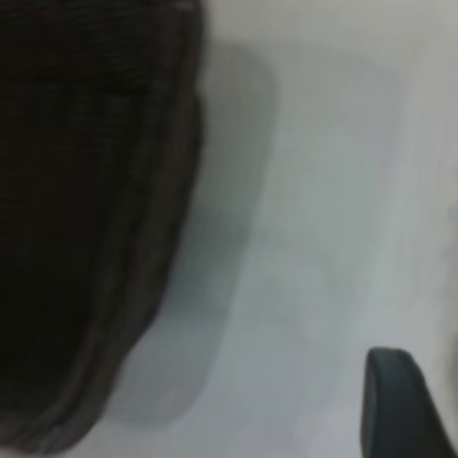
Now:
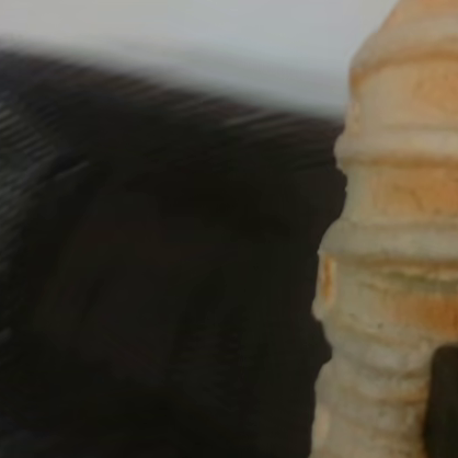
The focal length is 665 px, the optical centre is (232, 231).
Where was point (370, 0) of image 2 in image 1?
out of view
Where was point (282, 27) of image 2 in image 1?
out of view
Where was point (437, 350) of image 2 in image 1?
moved
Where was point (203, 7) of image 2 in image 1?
out of view
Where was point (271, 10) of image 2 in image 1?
out of view
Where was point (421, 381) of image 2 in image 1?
moved
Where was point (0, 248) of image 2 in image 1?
out of view
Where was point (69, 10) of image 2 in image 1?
out of view
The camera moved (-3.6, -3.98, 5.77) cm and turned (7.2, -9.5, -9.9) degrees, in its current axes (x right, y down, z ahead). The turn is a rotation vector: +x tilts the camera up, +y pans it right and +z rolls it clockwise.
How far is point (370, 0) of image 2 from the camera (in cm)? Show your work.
Same point in image 1: out of view, so can't triangulate
Depth ≈ 38.0 cm
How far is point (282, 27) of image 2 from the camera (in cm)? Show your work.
Same point in image 1: out of view, so can't triangulate
Depth ≈ 40.0 cm
